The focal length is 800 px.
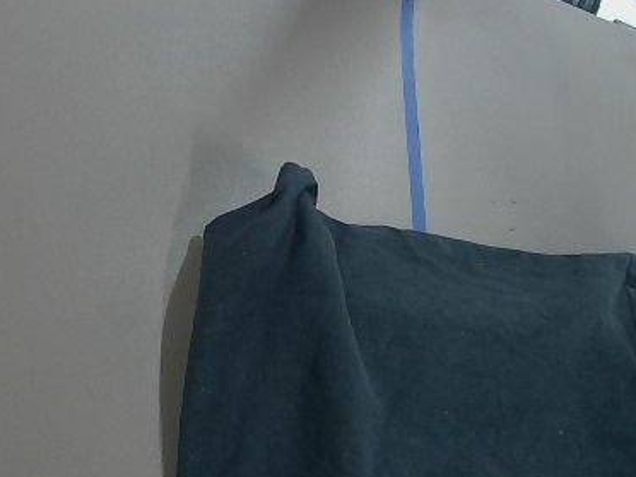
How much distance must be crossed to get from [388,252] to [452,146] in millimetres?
106

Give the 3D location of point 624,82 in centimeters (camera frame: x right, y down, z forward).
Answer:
(24.3, -12.3, 64.7)

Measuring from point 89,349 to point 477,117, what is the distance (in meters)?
0.31

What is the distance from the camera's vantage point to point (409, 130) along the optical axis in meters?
0.51

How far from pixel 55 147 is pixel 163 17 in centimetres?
10.8

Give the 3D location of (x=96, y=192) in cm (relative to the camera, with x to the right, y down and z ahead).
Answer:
(-10.8, -2.3, 38.2)

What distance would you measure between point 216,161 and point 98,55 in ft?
0.27

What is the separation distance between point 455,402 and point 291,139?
17.2cm

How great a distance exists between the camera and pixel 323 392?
14.83 inches

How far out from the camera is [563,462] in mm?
463

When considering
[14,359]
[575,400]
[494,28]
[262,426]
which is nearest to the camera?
[14,359]

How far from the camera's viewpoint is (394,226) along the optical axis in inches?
18.53

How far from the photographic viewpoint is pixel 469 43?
0.57 m

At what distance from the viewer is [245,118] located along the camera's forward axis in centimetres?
44.3

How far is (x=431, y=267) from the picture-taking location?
0.46 metres

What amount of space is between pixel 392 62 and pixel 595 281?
0.639ft

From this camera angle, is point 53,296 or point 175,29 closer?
point 53,296

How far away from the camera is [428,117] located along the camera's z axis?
1.702ft

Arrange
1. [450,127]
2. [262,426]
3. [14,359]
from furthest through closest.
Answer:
1. [450,127]
2. [262,426]
3. [14,359]

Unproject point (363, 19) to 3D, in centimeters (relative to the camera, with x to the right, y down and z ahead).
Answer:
(2.9, -14.2, 52.0)

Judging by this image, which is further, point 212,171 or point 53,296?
point 212,171

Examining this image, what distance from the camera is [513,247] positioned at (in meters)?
0.52

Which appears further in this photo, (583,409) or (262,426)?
(583,409)
